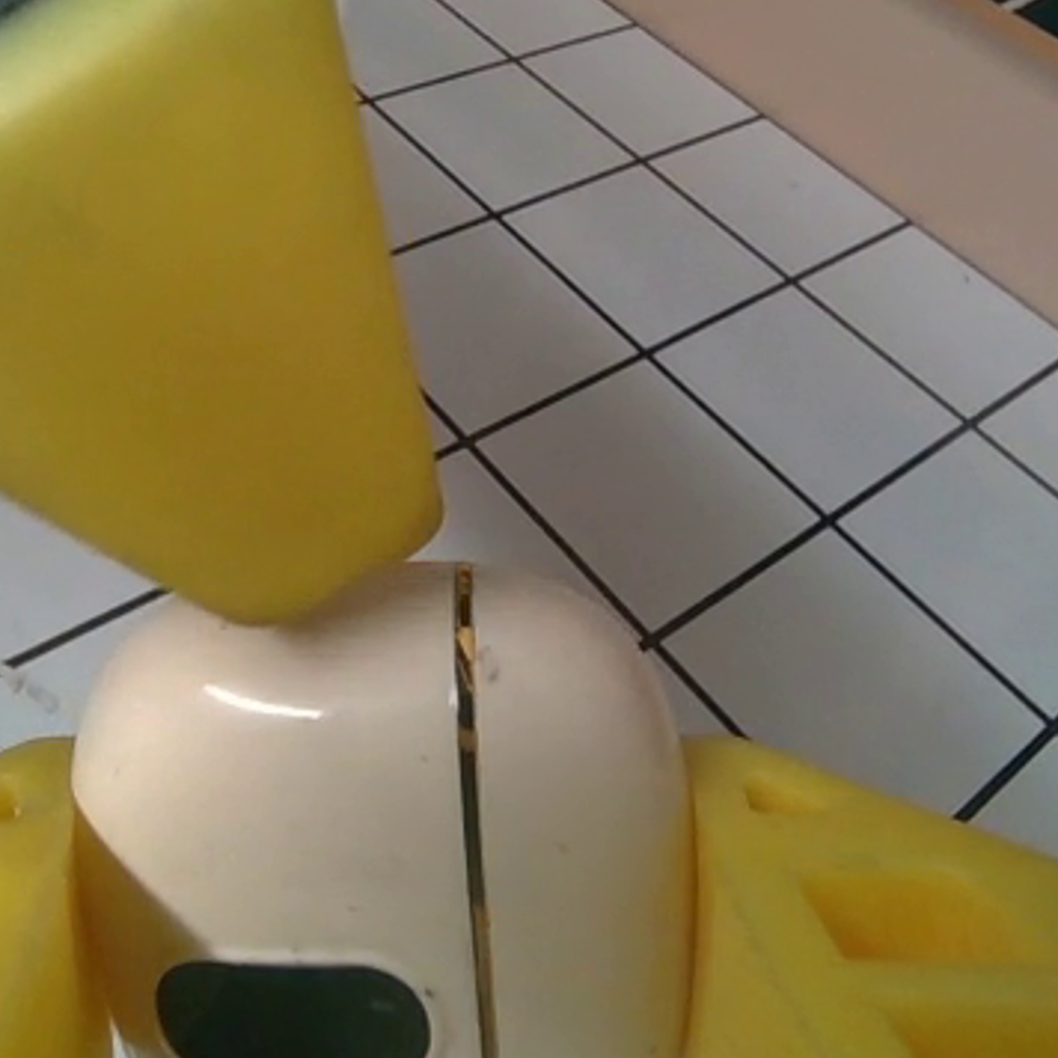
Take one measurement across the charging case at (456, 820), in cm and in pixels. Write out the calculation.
Actual size ~ 3.9 cm
Endpoints: (81, 820), (690, 820)
Apparent size = 690 - 81 = 609 px
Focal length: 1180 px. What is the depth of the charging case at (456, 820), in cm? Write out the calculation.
Distance = focal length * actual size / apparent size = 1180 * 3.9 / 609 = 7.6 cm
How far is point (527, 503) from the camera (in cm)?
42.8
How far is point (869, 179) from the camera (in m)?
0.605
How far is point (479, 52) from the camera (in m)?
0.641
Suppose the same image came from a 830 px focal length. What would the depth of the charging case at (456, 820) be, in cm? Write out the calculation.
Distance = focal length * actual size / apparent size = 830 * 3.9 / 609 = 5.3 cm
